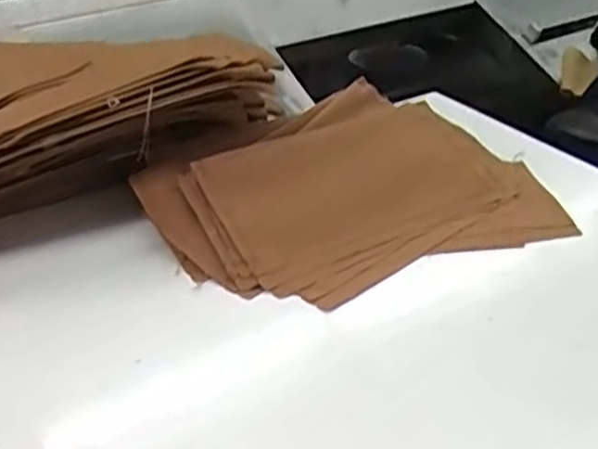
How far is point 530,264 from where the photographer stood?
513 millimetres

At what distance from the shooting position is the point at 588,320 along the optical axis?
487mm

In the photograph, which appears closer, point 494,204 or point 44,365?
point 44,365

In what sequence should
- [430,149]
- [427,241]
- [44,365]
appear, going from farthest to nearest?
[430,149] > [427,241] > [44,365]

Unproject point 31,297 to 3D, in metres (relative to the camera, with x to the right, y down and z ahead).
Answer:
(-0.181, 0.049, 0.491)

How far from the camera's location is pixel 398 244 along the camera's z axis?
1.687ft

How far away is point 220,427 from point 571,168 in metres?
0.346

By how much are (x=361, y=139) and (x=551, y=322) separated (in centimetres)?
20.0

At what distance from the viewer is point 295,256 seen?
50.1 cm

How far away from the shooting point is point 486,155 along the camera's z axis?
1.946 ft

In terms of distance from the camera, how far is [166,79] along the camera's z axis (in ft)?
1.774

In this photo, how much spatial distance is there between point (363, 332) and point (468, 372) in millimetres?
79

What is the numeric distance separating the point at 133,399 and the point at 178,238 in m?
0.115

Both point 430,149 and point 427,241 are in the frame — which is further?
point 430,149

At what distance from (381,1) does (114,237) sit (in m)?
0.733

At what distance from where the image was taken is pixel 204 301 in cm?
48.0

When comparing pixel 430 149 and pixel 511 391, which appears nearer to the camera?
pixel 511 391

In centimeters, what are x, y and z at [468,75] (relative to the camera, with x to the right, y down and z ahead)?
(50.8, -44.6, 220.1)

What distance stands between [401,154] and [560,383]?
20.4 cm

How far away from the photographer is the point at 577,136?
1.337 meters

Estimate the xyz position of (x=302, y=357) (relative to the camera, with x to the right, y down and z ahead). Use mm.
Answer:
(2, 89, 488)

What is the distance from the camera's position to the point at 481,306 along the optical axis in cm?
50.1

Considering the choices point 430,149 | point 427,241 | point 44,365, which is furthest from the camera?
point 430,149
